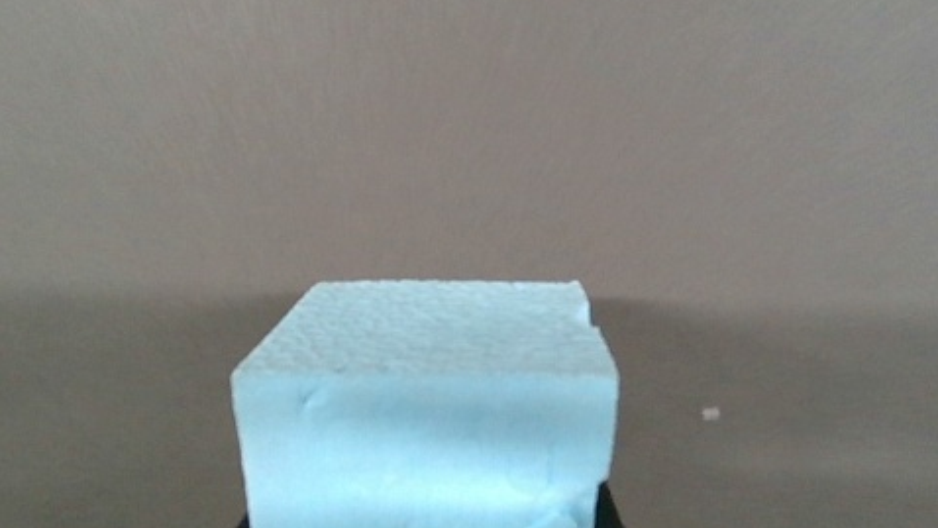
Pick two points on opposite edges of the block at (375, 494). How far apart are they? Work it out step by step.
True span ≈ 5.4 cm
Edge pixels: (248, 494), (595, 494)
Span in pixels = 595 - 248 = 347 px
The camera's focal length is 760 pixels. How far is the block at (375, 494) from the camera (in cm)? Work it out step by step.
Distance = focal length * true span / span in pixels = 760 * 5.4 / 347 = 11.8 cm
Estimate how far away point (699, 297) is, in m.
0.209
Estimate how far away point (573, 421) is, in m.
0.112
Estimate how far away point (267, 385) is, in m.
0.108
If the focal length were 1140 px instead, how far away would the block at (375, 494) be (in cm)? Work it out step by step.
Distance = focal length * true span / span in pixels = 1140 * 5.4 / 347 = 17.7 cm
